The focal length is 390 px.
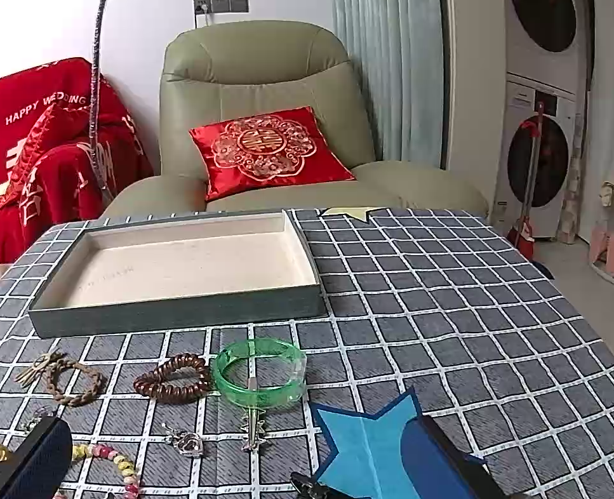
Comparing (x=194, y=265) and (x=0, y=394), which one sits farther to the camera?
(x=194, y=265)

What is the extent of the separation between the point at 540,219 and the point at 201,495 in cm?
222.5

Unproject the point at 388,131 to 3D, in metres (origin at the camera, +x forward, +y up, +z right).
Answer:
(1.444, 0.456, 0.322)

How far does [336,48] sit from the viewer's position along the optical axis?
4.687 ft

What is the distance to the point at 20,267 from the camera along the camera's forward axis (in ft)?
1.49

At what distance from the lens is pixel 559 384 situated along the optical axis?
11.46 inches

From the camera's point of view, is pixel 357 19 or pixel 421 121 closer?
pixel 421 121

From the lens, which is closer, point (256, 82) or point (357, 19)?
point (256, 82)

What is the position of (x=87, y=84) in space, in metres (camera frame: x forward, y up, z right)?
(1.391, 0.757, -0.891)

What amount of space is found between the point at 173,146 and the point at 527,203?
1.47m

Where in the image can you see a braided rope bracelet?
[75, 384]

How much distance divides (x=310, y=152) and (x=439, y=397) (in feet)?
3.10

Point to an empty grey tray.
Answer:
(182, 311)

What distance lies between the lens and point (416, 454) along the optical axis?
0.307 ft

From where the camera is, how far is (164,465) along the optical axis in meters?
0.21

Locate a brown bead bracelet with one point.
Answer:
(174, 378)

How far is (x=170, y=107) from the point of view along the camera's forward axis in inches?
51.47

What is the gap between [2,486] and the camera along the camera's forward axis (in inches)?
2.02

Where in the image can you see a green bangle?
(260,372)

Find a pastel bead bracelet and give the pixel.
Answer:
[106, 489]

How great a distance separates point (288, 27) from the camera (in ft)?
4.49

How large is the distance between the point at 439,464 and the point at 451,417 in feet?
0.69
